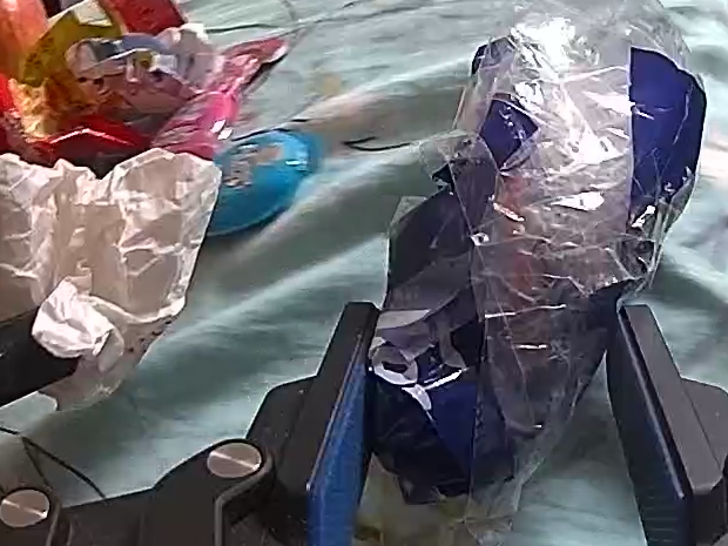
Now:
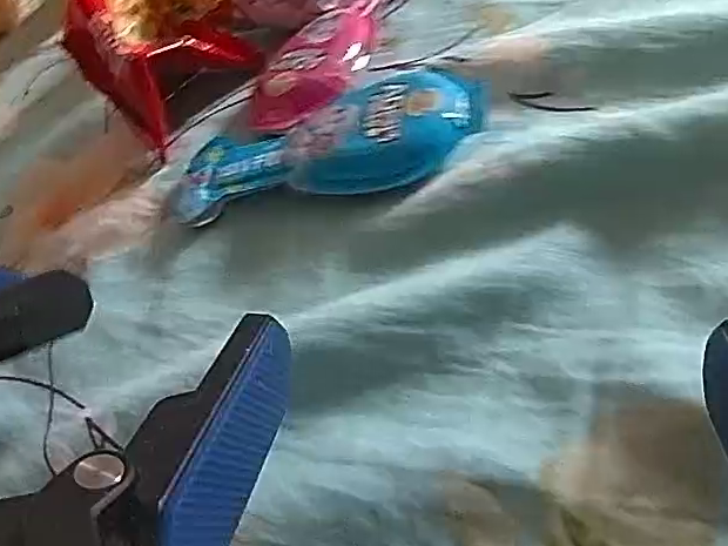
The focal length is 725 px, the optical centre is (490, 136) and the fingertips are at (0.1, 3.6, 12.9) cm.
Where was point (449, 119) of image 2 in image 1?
[292, 166]
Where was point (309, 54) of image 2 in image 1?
[183, 131]
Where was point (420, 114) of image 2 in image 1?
[268, 164]
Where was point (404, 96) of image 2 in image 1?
[255, 152]
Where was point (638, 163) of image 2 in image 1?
[441, 180]
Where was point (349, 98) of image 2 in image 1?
[215, 161]
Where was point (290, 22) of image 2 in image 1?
[168, 108]
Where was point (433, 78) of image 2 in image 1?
[280, 136]
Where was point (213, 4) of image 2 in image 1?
[103, 98]
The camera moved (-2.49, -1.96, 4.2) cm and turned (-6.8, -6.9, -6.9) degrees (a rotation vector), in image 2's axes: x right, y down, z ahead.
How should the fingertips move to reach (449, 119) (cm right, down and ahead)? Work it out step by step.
In image 1: (292, 166)
Lens distortion: too large to triangulate
Depth by eye ≈ 19.3 cm
Right of the camera = (x - centre x) × depth / focal length = (449 - 490) × 19.3 / 725 = -1.1 cm
Down from the camera = (y - centre y) × depth / focal length = (119 - 136) × 19.3 / 725 = -0.5 cm
From the fingertips = (right, down, depth) - fingertips = (-1.1, -0.5, 19.3) - (0.1, 3.6, 12.9) = (-1.2, -4.1, 6.4) cm
If I closed now, would that point be between the fingertips? no
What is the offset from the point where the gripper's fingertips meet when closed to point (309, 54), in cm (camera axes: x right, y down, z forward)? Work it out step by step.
In image 1: (183, 131)
Lens distortion: significant, but it mostly cancels in the depth
With the camera's turn undone = (183, 131) rotated by (6.8, 6.9, 6.9) degrees = (286, 16)
Disparity in y = 16 - 54 = -38 px
Pixels from centre = 16 - 136 = -120 px
Depth = (focal length × move down - pixels from centre × move ahead) / disparity = (725 × (-1.96) - (-120) × 4.2) / (-38) = (-1421 - (-504)) / (-38) = -917 / (-38) = 24.1 cm
Right of the camera ≈ -6.2 cm
Down from the camera ≈ -2.8 cm
From the fingertips = (right, down, depth) - fingertips = (-6.2, -2.8, 24.1) - (0.1, 3.6, 12.9) = (-6.3, -6.4, 11.2) cm
If I closed now, would that point be between the fingertips? no
